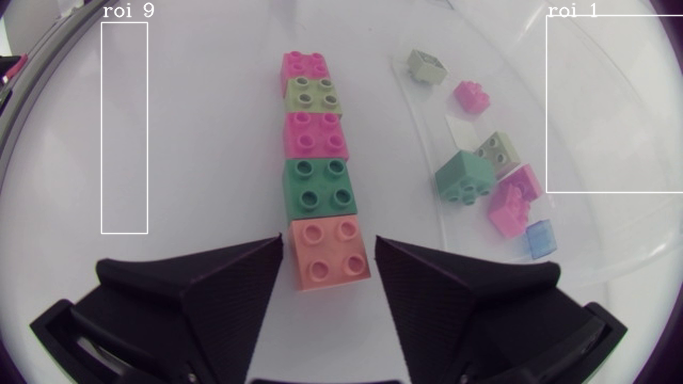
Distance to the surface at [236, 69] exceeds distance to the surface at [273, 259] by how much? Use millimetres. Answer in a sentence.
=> Depth difference is 70mm.
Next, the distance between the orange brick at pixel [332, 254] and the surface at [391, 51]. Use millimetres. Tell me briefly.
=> Somewhere around 241mm.
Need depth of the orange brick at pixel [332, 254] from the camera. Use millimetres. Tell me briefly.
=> About 103mm from the camera.
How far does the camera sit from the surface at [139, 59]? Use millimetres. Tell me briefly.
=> Close to 148mm.
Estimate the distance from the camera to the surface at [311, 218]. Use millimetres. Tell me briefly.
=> Around 109mm.
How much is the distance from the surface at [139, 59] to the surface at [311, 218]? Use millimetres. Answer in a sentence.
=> That's roughly 213mm.
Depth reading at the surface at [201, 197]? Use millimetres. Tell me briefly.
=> 117mm from the camera.
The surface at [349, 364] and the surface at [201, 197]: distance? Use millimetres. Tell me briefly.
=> Around 116mm, point to point.
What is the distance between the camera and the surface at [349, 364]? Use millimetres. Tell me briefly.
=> Depth: 96mm.
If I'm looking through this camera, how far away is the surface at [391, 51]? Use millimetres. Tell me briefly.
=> Roughly 247mm from the viewpoint.
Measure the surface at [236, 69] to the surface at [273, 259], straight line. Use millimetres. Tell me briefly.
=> 149mm or so.
